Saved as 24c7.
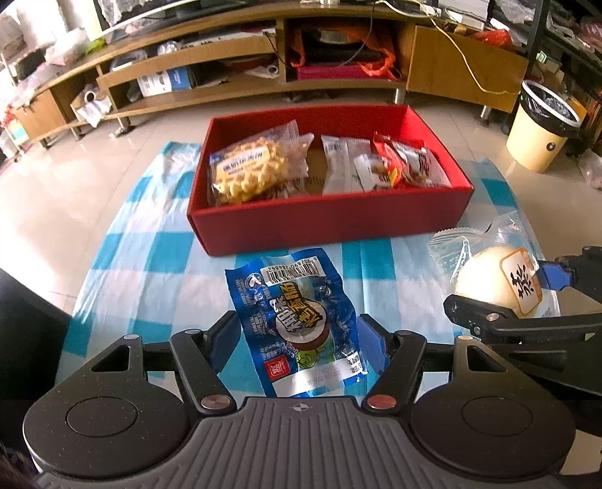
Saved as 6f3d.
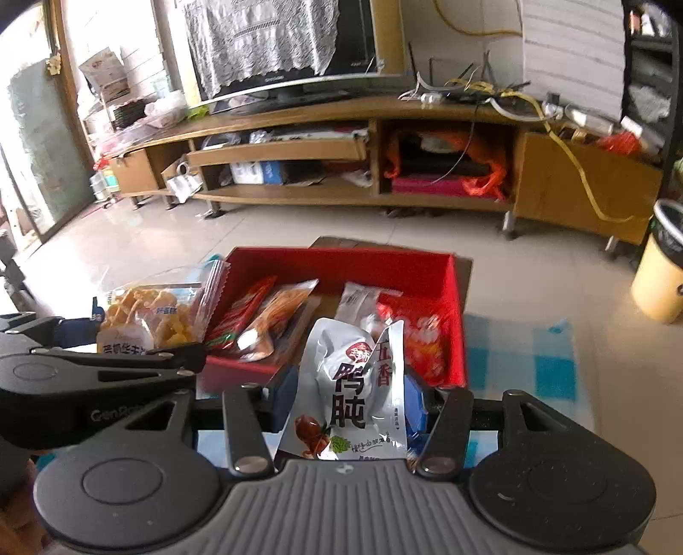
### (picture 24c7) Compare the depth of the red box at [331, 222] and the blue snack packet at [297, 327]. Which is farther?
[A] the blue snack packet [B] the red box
[B]

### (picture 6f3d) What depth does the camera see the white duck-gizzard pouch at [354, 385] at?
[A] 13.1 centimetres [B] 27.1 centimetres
[A]

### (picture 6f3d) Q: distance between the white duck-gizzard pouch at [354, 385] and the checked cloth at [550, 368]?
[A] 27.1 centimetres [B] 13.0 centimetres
[A]

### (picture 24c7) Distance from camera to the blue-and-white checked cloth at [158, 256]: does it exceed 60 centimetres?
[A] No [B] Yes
[A]

